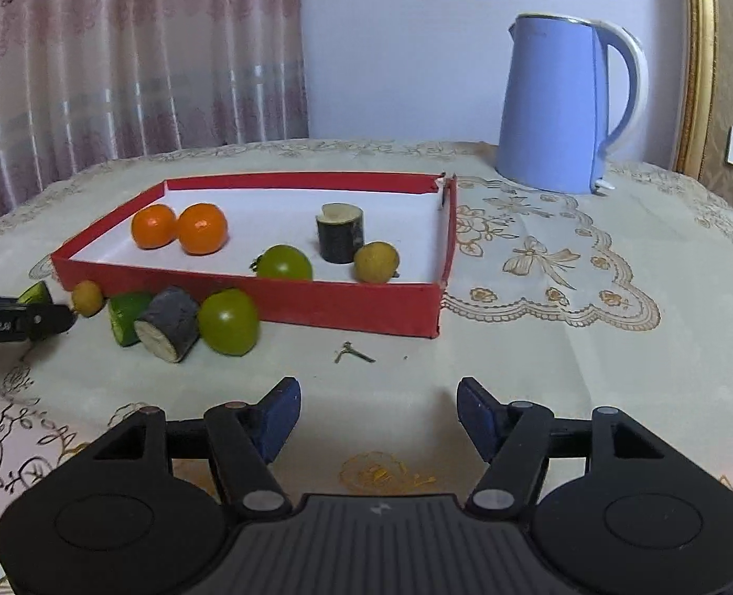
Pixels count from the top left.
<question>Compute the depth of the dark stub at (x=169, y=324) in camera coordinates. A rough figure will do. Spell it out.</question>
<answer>nineteen centimetres</answer>
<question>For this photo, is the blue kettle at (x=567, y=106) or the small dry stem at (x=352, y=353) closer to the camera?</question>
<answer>the small dry stem</answer>
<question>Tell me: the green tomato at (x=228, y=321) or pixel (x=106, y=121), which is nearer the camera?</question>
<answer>the green tomato at (x=228, y=321)</answer>
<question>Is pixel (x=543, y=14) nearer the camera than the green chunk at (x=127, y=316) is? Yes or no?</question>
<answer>no</answer>
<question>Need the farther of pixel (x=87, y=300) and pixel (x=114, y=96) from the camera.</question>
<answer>pixel (x=114, y=96)</answer>
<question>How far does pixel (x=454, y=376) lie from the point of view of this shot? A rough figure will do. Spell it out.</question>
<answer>nineteen centimetres</answer>
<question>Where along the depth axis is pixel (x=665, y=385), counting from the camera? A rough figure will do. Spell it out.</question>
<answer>seventeen centimetres</answer>
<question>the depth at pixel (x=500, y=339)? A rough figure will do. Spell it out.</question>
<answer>twenty-two centimetres</answer>
